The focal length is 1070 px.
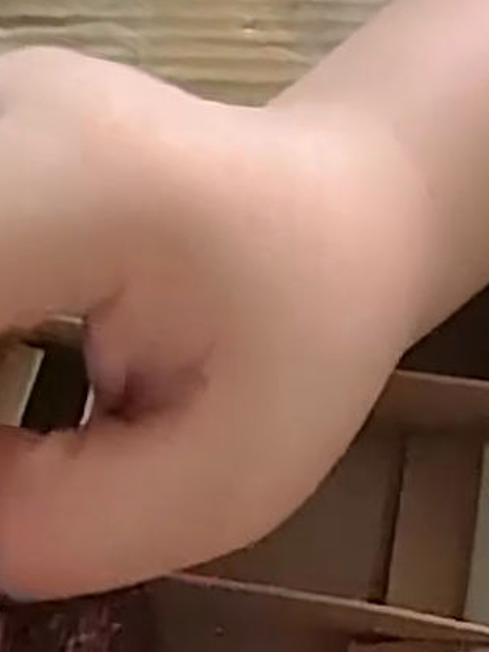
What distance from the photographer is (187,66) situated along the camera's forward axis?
31.0 cm

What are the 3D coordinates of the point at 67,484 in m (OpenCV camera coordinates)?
(-0.023, 0.020, 0.144)

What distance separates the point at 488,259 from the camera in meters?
0.20

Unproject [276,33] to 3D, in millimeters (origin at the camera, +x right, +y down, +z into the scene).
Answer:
(9, -87, 312)

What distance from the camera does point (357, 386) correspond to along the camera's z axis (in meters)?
0.17

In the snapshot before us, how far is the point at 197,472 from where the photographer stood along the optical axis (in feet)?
0.49

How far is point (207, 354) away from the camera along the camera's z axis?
144mm

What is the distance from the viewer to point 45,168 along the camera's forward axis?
0.13 m

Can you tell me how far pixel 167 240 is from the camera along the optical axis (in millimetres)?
135

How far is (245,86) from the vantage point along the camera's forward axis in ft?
1.01

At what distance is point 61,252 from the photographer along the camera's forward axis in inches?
5.12
